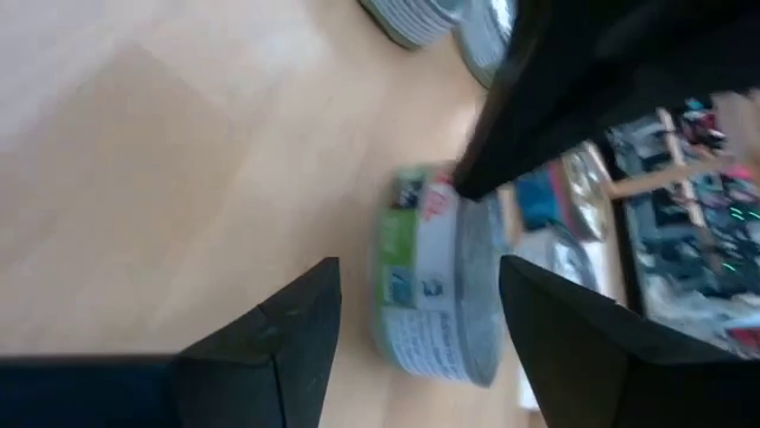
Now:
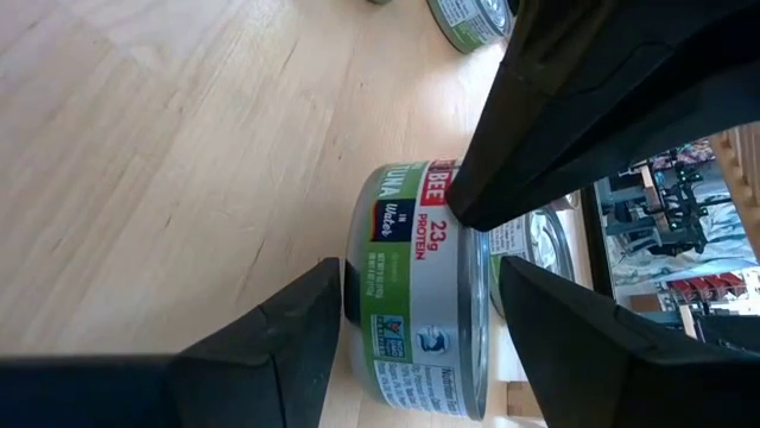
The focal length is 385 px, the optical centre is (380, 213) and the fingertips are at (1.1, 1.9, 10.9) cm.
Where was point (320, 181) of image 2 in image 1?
[352, 195]
